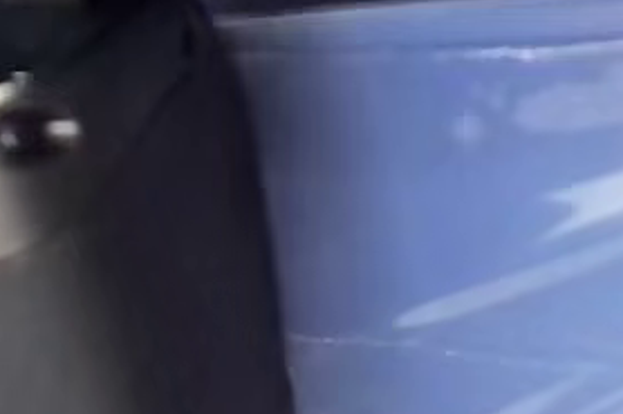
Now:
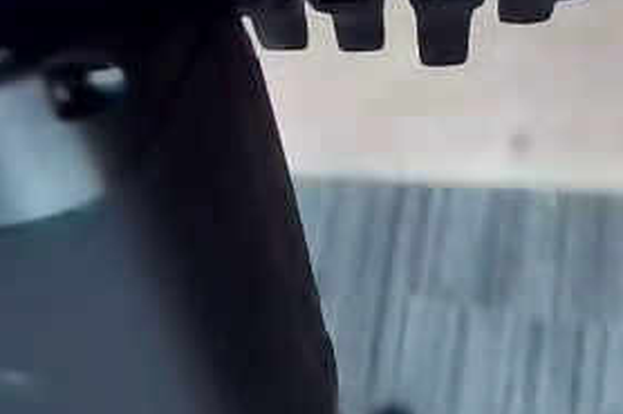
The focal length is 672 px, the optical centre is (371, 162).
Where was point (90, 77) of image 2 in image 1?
on the gripper
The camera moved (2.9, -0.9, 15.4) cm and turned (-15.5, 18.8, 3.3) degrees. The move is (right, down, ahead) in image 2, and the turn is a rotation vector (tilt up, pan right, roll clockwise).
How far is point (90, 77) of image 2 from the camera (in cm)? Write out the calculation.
Same point in image 1: it moves with the camera, so can't triangulate
Depth ≈ 4.9 cm
